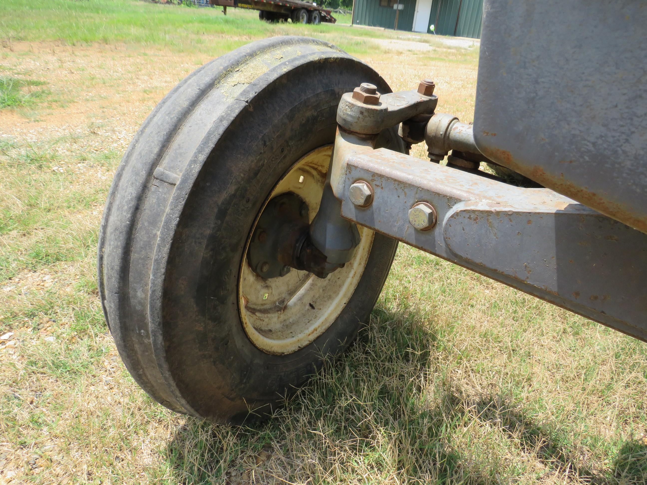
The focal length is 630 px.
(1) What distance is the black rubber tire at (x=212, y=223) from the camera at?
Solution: 1.24m
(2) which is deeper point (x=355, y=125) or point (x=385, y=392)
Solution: point (x=385, y=392)
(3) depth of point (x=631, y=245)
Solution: 0.96m
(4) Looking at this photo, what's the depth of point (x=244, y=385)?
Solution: 1.43m
